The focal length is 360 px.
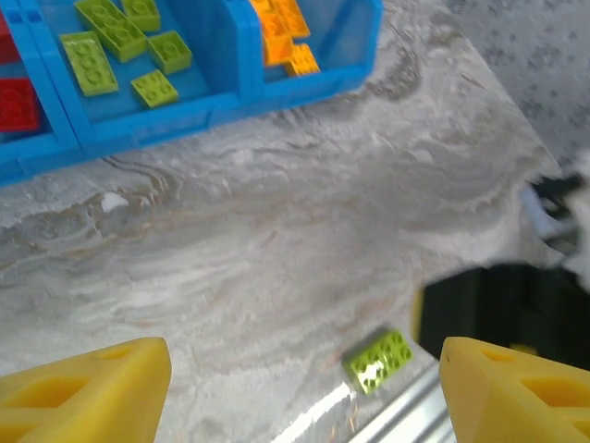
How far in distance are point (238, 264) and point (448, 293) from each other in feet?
0.658

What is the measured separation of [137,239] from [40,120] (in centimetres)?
13.3

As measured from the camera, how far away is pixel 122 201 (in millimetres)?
330

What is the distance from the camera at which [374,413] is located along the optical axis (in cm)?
34.2

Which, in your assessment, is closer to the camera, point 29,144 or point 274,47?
point 29,144

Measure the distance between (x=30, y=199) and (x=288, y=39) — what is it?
0.296 m

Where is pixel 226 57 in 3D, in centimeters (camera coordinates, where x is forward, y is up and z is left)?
(32.8, 14.9, 6.2)

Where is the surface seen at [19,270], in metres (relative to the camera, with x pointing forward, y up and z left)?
(0.289, -0.039, 0.220)

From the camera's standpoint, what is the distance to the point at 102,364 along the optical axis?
0.245 feet

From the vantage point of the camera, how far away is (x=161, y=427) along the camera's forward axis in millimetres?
286

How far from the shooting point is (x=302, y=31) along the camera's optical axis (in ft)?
1.411

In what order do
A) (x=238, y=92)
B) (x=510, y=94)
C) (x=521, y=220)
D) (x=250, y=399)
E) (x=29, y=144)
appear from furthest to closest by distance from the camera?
(x=510, y=94) > (x=521, y=220) > (x=238, y=92) > (x=250, y=399) > (x=29, y=144)

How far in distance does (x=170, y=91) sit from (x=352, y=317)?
286 mm

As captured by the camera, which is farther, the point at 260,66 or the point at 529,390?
the point at 260,66

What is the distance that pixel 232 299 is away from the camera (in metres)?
0.334

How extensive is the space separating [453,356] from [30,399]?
8.8 centimetres

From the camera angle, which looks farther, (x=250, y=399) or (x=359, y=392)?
(x=359, y=392)

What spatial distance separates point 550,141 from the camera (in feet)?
2.014

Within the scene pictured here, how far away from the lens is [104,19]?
354 millimetres

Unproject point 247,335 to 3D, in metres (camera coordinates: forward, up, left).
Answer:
(0.328, -0.103, 0.043)

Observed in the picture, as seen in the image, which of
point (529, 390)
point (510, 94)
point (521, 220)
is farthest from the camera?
point (510, 94)

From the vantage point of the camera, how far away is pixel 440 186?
0.458 m

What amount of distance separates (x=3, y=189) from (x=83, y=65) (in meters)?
0.133
